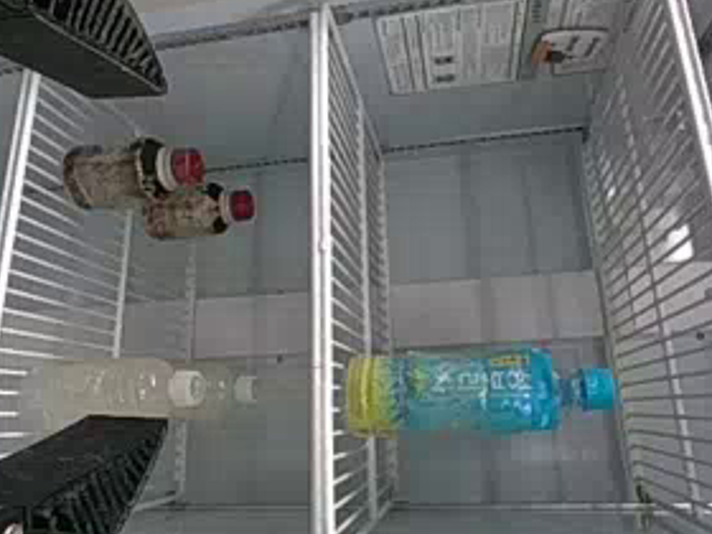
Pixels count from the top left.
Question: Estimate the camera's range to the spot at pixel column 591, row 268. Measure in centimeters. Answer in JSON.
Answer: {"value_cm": 70.6}

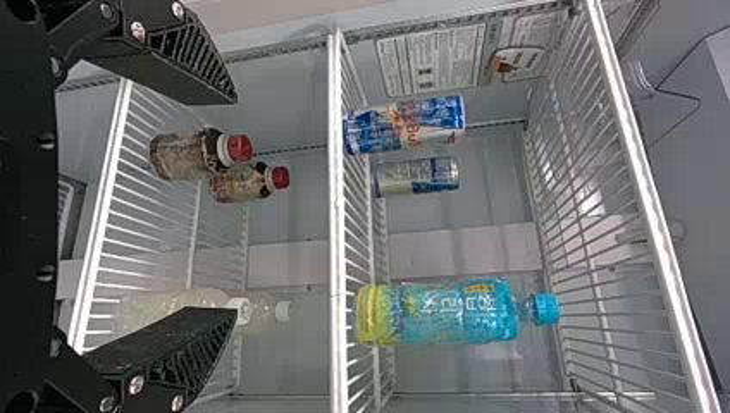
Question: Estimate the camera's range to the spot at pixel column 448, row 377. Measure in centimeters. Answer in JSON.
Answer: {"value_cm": 64.7}

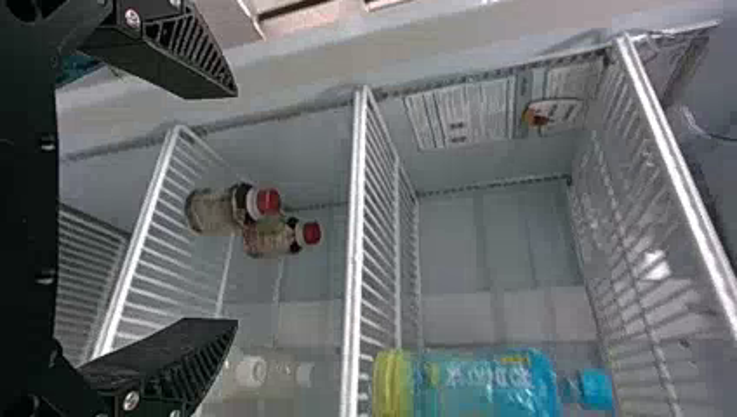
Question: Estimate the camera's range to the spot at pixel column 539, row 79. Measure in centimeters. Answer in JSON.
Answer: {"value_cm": 46.4}

